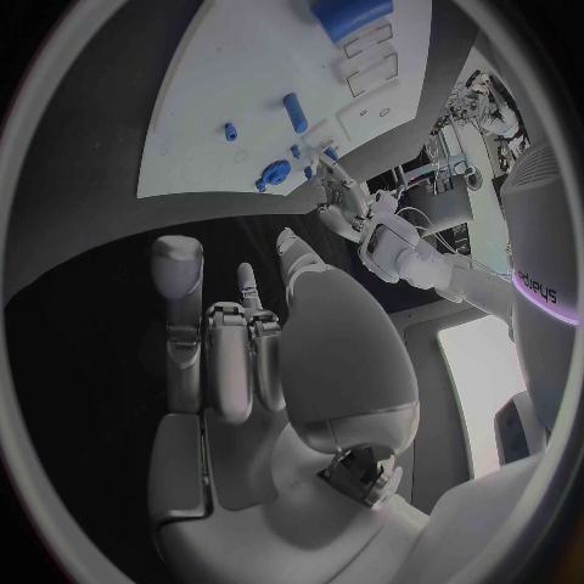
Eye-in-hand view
**Has the spot at pixel (299, 116) got more than 2 inches of space between it and the camera?**
Yes.

**is the spot at pixel (208, 149) nearer to camera compared to the spot at pixel (213, 180)**
Yes.

**What's the camera depth reading for the spot at pixel (217, 178)?**
I'd estimate 9.3 inches.

**Check if the spot at pixel (253, 128) is closer to camera than the spot at pixel (313, 168).**
Yes.

**Roughly how far is the spot at pixel (253, 128) from the spot at pixel (313, 168) in the actual scene?**
Straight line: 9.3 inches.

**How far is the spot at pixel (292, 180) from me, looking through this camera?**
Maybe 15.3 inches.

**Judging from the image, how far is the spot at pixel (292, 180) from the spot at pixel (217, 178)?**
They're about 8.5 inches apart.

